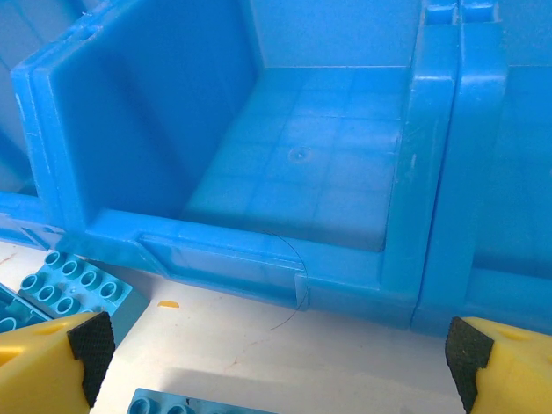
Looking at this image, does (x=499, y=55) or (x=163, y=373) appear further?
(x=163, y=373)

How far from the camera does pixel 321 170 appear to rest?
225 millimetres

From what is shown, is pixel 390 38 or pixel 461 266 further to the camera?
pixel 390 38

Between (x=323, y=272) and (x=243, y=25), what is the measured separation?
22.7cm

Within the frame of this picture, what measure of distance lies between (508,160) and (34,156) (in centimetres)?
24.6

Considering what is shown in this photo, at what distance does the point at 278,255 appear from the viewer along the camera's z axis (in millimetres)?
129

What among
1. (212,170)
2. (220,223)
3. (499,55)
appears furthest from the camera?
(212,170)

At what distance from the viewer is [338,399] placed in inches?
5.64

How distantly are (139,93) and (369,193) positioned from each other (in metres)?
0.139

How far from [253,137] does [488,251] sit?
16.7 cm

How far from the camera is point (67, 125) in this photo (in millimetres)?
141

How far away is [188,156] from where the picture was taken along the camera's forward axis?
0.222 meters

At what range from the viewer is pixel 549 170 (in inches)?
7.50

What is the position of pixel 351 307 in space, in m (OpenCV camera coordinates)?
(0.028, 0.038, 0.130)

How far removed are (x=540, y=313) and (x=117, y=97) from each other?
0.186 meters

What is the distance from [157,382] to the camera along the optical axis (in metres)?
0.161

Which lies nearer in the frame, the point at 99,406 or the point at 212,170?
the point at 99,406

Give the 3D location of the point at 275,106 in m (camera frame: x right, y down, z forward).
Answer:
(0.000, -0.080, 0.276)

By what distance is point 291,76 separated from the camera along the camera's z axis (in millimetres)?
298

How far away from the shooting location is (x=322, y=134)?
0.246m

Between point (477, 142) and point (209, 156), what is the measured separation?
0.186 meters

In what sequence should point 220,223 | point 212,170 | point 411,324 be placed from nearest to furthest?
point 411,324, point 220,223, point 212,170

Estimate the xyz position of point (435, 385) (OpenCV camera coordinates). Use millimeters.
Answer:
(65, 73, 140)
